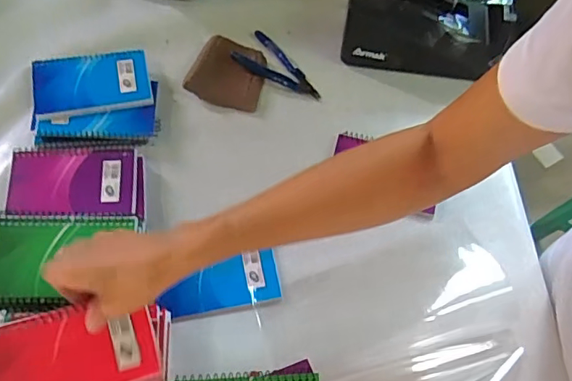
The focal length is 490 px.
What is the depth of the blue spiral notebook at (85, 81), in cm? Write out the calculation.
Endpoints: (32, 91), (150, 78)
Real span ≈ 14.0 cm
Span in the image = √((150 - 32)² + (91 - 78)²) = 119 px
Distance = focal length · real span / span in the image = 490 · 14.0 / 119 = 57.6 cm
